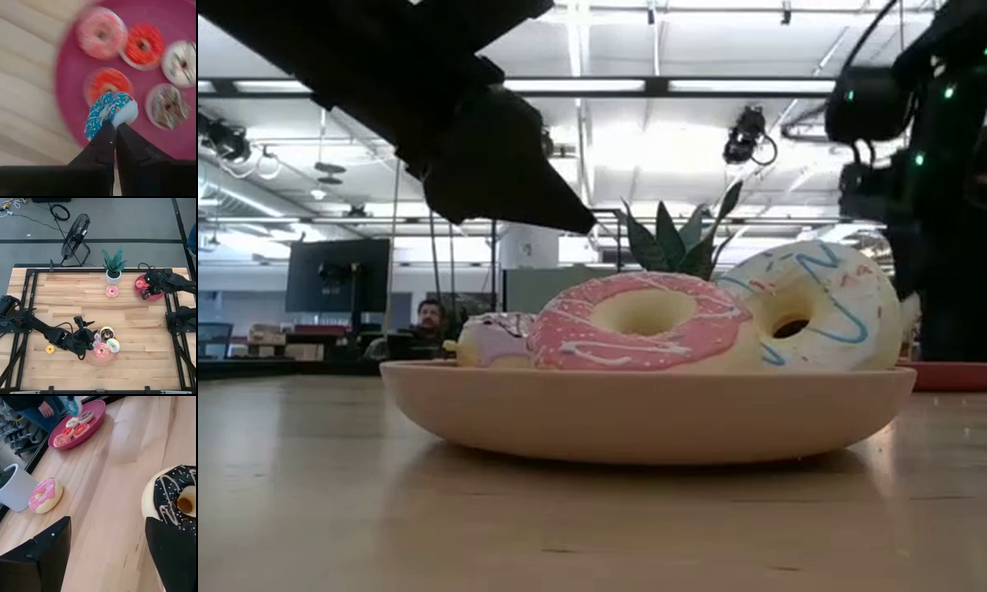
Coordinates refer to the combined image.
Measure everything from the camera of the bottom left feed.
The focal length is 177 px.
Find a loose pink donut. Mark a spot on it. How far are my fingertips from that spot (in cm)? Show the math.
Where the fingertips would meet: at (109, 526), depth ≈ 11.0 cm
Loose pink donut: at (47, 495), depth ≈ 34.9 cm
Forward = object depth - fingertip depth = 34.9 - 11.0 = 23.9 cm
Right of the fingertips ≈ -10.2 cm
Down from the fingertips ≈ -2.0 cm
Straight-line distance = sqrt(forward^2 + right^2 + down^2) = sqrt(23.9^2 + (-10.2)^2 + (-2.0)^2) = 26.1 cm
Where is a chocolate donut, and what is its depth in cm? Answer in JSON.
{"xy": [189, 503], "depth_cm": 17.0}
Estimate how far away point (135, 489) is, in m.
0.27
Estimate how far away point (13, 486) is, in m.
0.39
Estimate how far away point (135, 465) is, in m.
0.31
